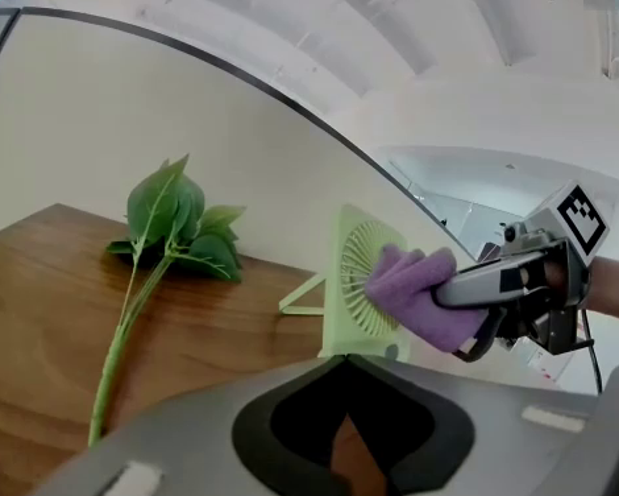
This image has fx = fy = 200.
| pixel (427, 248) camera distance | 585mm |
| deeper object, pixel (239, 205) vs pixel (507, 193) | pixel (507, 193) |
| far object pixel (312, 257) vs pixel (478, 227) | pixel (478, 227) |
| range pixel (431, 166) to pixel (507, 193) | 1466mm |
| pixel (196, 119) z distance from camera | 245mm |
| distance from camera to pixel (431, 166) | 3167mm |
